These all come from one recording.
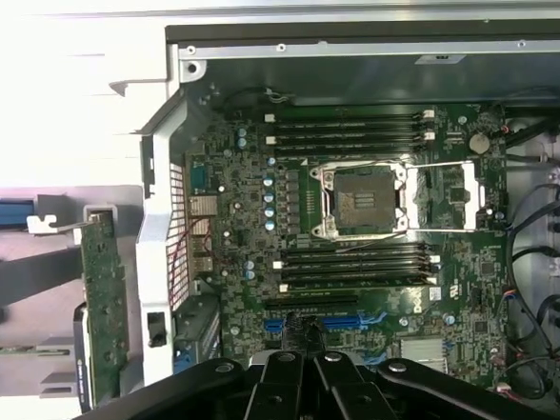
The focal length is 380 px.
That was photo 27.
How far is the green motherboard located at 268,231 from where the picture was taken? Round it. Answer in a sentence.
The z-distance from the camera to the green motherboard located at 268,231 is 36 centimeters.
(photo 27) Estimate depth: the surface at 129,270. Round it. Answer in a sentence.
By my estimate, the surface at 129,270 is 37 centimeters from the camera.
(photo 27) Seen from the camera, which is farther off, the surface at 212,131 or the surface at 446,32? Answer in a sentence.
Of the pair the surface at 212,131 and the surface at 446,32, the one farther out is the surface at 212,131.
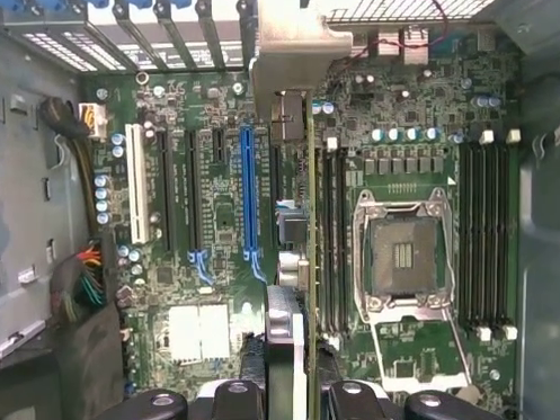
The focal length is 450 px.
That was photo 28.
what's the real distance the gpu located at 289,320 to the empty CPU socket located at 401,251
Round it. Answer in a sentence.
A string stretched from the gpu located at 289,320 to the empty CPU socket located at 401,251 would measure 23 centimeters.
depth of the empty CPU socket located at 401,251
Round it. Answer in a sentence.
Relative to the camera, the empty CPU socket located at 401,251 sits at a depth of 34 centimeters.
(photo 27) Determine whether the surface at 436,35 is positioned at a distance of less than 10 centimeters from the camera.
no
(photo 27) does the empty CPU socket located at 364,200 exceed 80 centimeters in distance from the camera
no
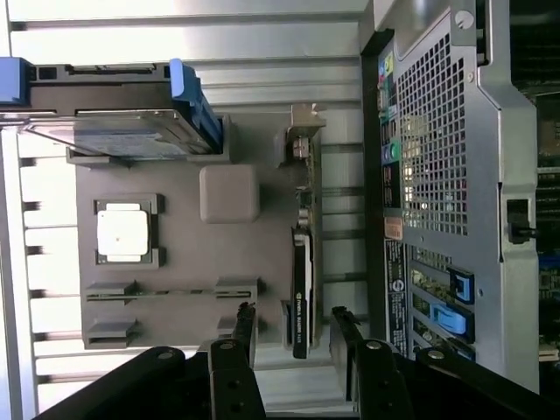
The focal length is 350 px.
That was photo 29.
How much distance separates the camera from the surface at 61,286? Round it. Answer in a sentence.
The distance from the camera to the surface at 61,286 comes out to 31 centimeters.
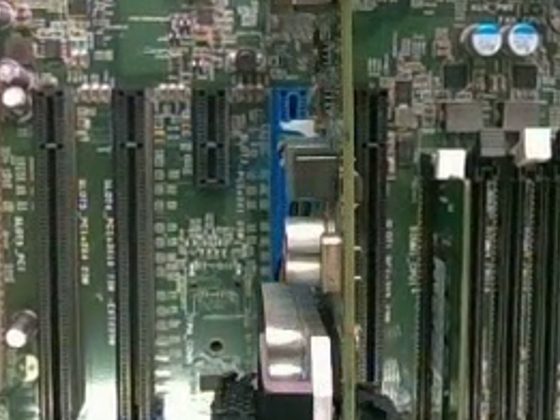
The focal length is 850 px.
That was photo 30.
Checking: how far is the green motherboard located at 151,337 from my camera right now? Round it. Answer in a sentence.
Measured from the camera, the green motherboard located at 151,337 is 23 centimeters away.
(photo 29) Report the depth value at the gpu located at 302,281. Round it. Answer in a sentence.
The range from the camera to the gpu located at 302,281 is 24 centimeters.
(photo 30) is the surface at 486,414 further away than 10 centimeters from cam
yes
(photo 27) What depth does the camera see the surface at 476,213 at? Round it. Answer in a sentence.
The camera sees the surface at 476,213 at a depth of 31 centimeters.
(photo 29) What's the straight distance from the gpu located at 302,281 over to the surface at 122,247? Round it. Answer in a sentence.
The 3D distance between the gpu located at 302,281 and the surface at 122,247 comes to 16 centimeters.
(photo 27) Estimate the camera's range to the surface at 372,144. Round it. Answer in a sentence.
The depth of the surface at 372,144 is 36 centimeters.
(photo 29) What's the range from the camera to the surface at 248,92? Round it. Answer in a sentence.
The estimated depth of the surface at 248,92 from the camera is 31 centimeters.
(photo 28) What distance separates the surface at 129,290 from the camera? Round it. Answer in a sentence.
Relative to the camera, the surface at 129,290 sits at a depth of 33 centimeters.
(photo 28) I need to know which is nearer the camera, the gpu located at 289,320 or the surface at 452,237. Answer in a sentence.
Of the gpu located at 289,320 and the surface at 452,237, the one in front from the camera's view is the gpu located at 289,320.
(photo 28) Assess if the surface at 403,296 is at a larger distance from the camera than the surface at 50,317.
yes
